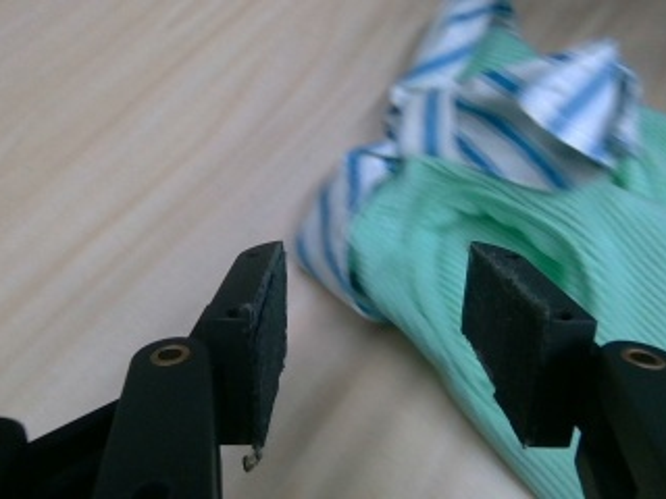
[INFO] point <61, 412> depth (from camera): 0.145 m
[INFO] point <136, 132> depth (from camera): 0.186 m
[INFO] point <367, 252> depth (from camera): 0.143 m
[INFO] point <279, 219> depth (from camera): 0.172 m
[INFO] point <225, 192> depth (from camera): 0.176 m
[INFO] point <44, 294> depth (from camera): 0.159 m
